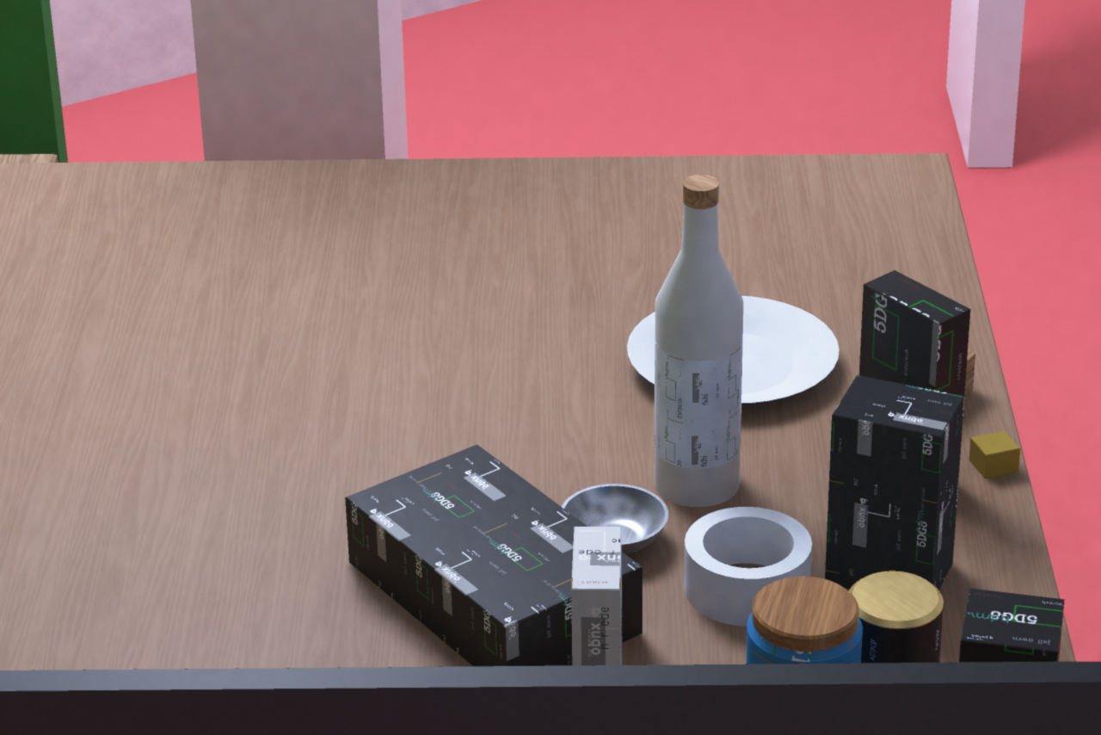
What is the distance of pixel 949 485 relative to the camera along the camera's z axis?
2.345m

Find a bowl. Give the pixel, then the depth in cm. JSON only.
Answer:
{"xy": [621, 510], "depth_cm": 248.1}

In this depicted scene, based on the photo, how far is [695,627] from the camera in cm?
234.9

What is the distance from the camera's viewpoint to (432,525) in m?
2.362

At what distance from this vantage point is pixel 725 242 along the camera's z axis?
2.919 m

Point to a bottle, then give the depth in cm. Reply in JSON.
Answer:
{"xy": [698, 362], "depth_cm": 242.6}

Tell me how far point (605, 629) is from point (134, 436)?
26.00 inches

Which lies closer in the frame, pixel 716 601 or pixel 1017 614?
pixel 1017 614

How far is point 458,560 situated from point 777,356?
519mm

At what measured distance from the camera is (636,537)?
245.6 centimetres

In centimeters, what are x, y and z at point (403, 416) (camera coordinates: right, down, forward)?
(-13.6, 4.6, 263.8)

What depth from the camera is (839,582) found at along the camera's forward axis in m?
2.392

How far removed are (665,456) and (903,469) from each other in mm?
259

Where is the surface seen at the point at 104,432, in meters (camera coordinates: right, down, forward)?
(-0.412, 0.060, 2.623)

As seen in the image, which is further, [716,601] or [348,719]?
[716,601]

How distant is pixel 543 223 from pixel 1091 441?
3.959ft

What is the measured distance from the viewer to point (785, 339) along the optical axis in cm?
273.5

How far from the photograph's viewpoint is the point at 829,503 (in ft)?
7.732

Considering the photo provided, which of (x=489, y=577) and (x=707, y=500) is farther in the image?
(x=707, y=500)
